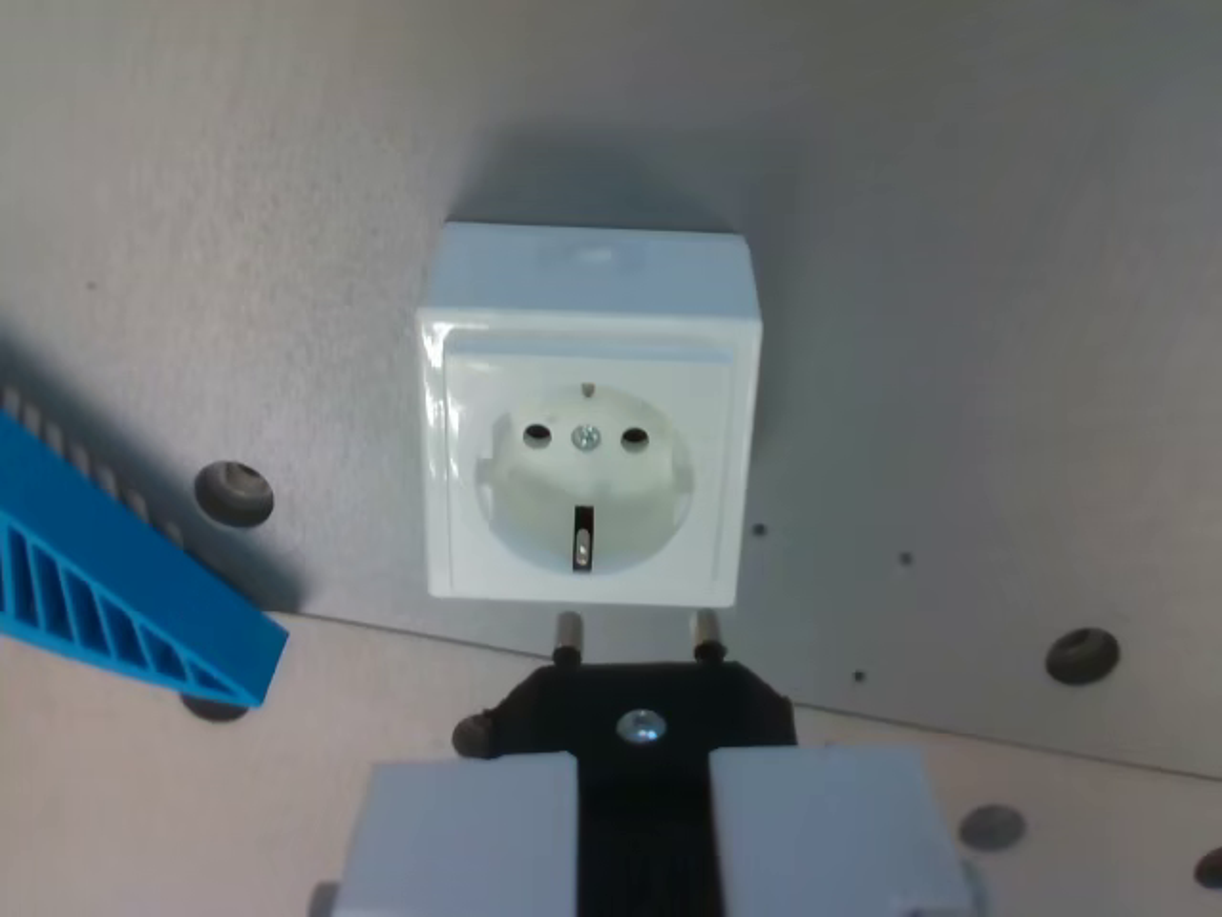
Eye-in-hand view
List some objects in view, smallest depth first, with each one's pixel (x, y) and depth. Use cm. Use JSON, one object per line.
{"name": "white power socket", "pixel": [589, 394], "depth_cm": 20.9}
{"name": "blue plastic part", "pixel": [84, 579], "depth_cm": 24.4}

